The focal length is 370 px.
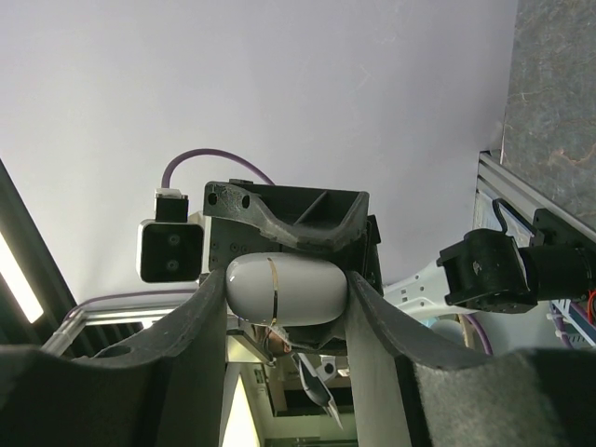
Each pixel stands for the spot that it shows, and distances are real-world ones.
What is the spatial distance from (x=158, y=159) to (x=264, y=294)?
66.2 centimetres

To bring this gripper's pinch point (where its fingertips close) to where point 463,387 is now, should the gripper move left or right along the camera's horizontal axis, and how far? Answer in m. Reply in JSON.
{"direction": "right", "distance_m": 0.024}

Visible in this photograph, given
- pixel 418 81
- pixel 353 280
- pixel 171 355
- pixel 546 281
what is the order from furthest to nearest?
pixel 418 81 → pixel 546 281 → pixel 353 280 → pixel 171 355

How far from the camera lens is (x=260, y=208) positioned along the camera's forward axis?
0.611 feet

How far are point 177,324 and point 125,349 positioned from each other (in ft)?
0.06

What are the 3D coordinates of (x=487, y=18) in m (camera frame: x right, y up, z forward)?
(0.302, 0.326, 0.569)

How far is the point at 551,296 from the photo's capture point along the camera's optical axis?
39.3 cm

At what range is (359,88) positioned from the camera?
0.63 m

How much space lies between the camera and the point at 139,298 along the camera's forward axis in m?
0.86

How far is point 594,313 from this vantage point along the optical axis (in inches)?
14.94

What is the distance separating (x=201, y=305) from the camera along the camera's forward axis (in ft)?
0.33

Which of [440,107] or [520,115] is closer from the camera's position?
[520,115]

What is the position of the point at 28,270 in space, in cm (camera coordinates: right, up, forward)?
(-128.1, -22.1, 172.0)

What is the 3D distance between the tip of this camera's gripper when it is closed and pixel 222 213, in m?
0.09

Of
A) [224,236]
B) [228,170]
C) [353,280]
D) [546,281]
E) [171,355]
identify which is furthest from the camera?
[228,170]

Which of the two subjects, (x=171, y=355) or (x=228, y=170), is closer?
(x=171, y=355)

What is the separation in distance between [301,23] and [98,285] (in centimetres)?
73.4

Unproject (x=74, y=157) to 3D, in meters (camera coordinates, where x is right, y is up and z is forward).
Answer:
(-0.441, 0.132, 0.719)

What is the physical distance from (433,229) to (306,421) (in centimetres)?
373.6

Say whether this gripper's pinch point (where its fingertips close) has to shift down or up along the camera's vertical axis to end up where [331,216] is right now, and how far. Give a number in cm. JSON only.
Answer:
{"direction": "up", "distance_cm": 2.5}

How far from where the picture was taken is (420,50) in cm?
59.7

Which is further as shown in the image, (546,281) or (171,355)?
(546,281)

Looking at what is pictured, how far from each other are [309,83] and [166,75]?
0.25 meters

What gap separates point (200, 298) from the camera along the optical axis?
0.353 ft

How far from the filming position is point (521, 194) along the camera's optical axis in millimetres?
530

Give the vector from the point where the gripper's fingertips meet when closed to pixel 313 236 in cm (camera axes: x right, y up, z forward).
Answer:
(0.8, 1.6, -1.0)

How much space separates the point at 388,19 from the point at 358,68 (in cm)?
8.6
